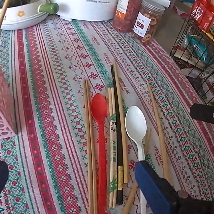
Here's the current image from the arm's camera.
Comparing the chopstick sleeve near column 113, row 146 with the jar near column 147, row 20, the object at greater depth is the jar.
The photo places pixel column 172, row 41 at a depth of one thousand two hundred fifty-nine millimetres.
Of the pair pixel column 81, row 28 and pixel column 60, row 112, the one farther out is pixel column 81, row 28.
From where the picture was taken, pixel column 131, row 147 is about two hundred twenty-one millimetres away.
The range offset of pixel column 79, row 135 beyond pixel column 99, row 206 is forty-nine millimetres.
